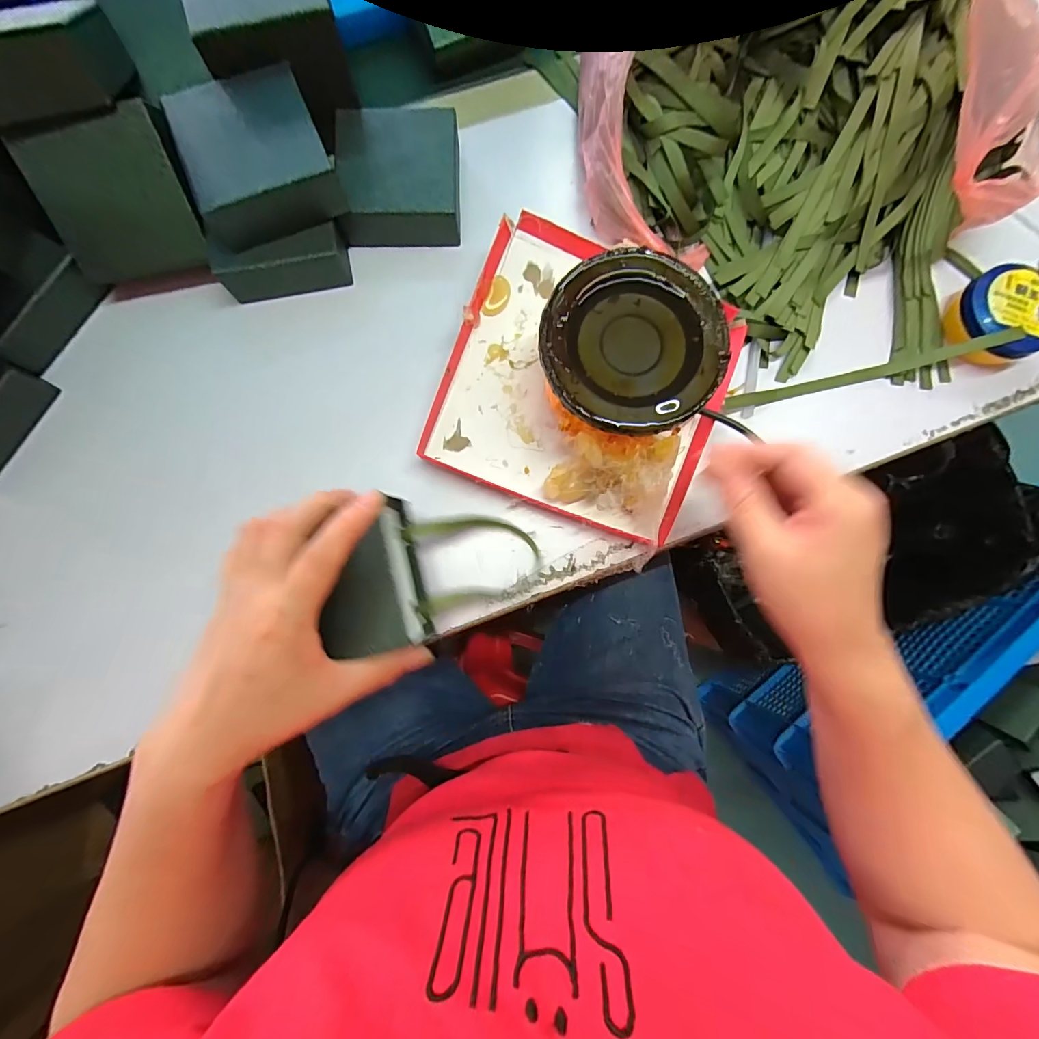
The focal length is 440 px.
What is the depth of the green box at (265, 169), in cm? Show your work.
Edge pixels: (227, 79), (283, 237)
Actual span: about 11.7 cm
Span in the image = sqrt((283 - 227)^2 + (237 - 79)^2) = 168 px
Distance = focal length * actual span / span in the image = 440 * 11.7 / 168 = 30.6 cm
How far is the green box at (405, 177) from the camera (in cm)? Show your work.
Edge pixels: (397, 107), (397, 247)
Actual span: about 11.2 cm
Span in the image = 247 - 107 = 140 px
Distance = focal length * actual span / span in the image = 440 * 11.2 / 140 = 35.2 cm
